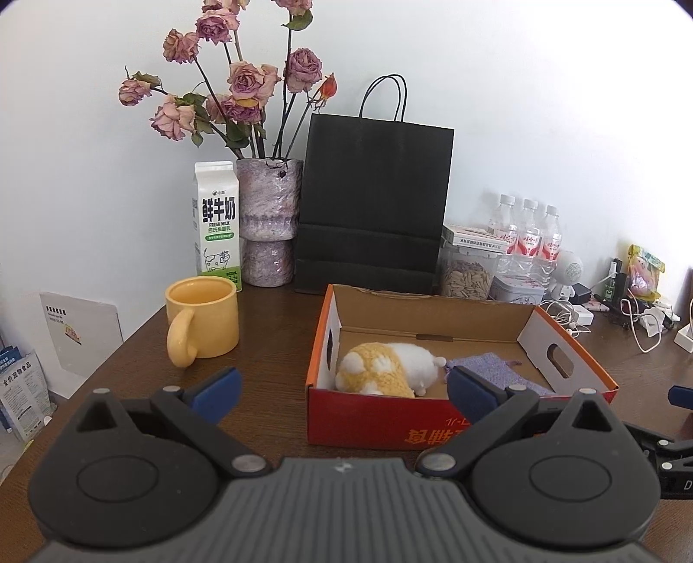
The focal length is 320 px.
please estimate depth for the spot at pixel (258,318)
Use millimetres. No need to be exact. Tell me briefly.
Answer: Around 492 mm.
Are the camera and the spot at pixel (397,370) more than 200 mm apart? Yes or no?
Answer: Yes
Between the spot at pixel (261,266) and the spot at pixel (305,406), which is at greater depth? Answer in a sentence.
Answer: It's the spot at pixel (261,266).
I'd like the distance from the camera to the spot at pixel (280,79). Use millimetres. No need to be exact. Tell me briefly.
Answer: About 415 mm from the camera.
How far from the camera would you say the spot at pixel (398,368) is? Use millimetres. No need to be exact. Answer in a sentence.
Answer: I'd say 305 mm.
